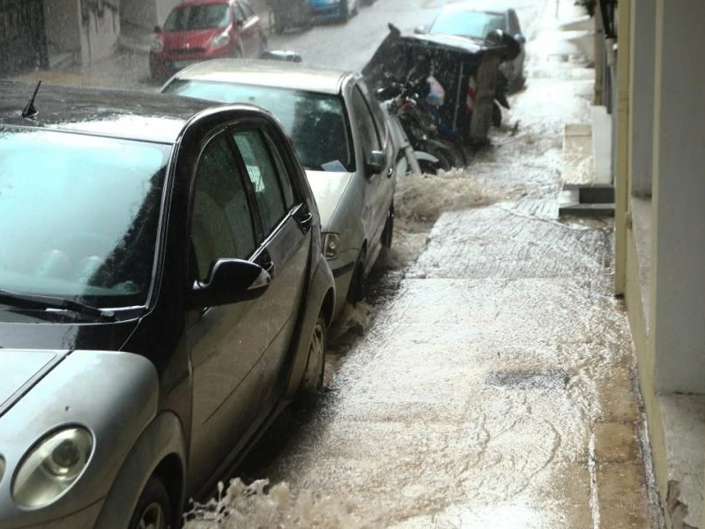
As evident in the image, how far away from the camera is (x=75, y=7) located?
28.4 m

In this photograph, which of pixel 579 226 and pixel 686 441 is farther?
pixel 579 226

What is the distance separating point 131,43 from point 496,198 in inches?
785

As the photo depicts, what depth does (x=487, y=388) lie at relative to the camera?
671 cm

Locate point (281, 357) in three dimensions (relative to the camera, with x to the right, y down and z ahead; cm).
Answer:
(-32, 42, 574)

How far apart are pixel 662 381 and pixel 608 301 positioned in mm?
3189

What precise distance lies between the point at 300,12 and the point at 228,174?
30.5 meters

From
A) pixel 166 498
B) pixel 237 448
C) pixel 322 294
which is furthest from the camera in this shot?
pixel 322 294

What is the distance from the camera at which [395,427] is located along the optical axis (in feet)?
20.2

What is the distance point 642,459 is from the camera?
566cm

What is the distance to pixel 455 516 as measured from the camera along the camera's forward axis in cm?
510

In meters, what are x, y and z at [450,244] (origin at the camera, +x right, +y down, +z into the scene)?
(0.80, -0.16, 10.31)

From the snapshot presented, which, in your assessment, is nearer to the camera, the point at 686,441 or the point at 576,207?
the point at 686,441

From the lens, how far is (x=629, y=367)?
23.0 feet

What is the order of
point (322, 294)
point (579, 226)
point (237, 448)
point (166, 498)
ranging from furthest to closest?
point (579, 226) → point (322, 294) → point (237, 448) → point (166, 498)

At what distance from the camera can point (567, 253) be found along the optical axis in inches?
387

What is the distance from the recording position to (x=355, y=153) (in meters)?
8.80

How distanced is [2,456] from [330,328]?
463cm

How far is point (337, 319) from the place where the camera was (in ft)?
26.7

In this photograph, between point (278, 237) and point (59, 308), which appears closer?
point (59, 308)

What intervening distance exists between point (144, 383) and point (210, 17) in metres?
24.0

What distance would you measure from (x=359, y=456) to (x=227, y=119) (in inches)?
64.8

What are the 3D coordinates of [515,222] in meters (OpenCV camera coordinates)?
(1.43, -0.37, 11.06)
